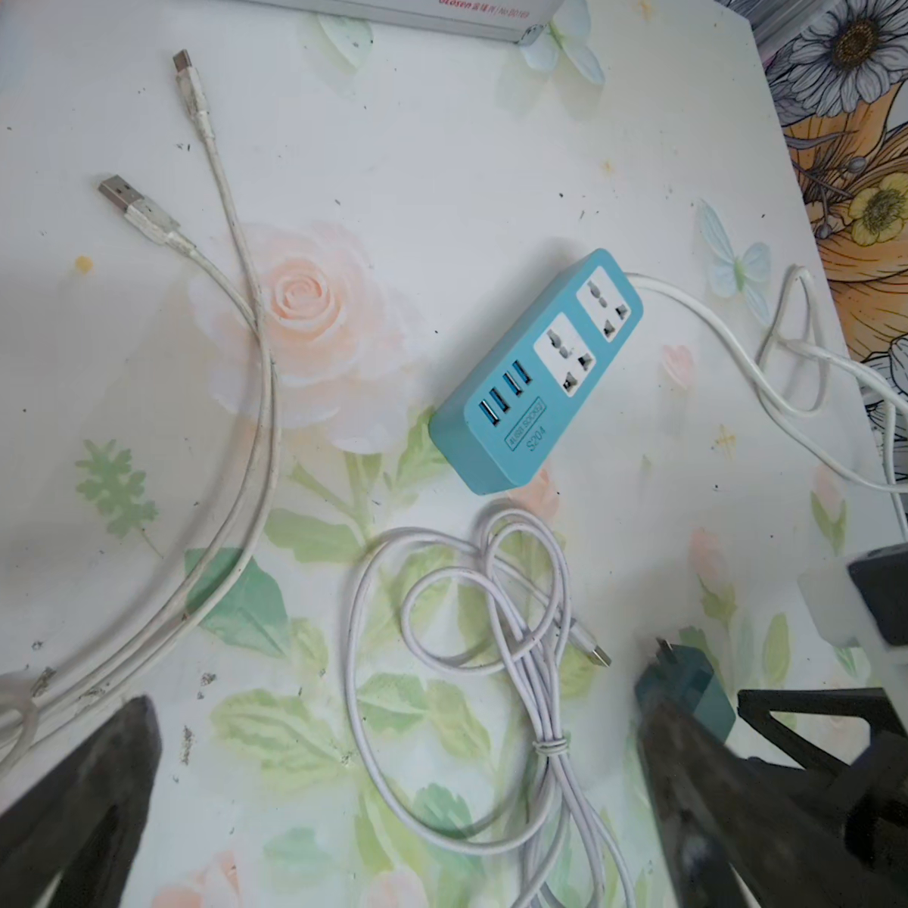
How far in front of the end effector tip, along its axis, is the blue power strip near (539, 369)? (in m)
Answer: About 0.192 m along the axis.
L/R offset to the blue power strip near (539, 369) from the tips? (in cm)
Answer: Estimate: 7.0 cm right.
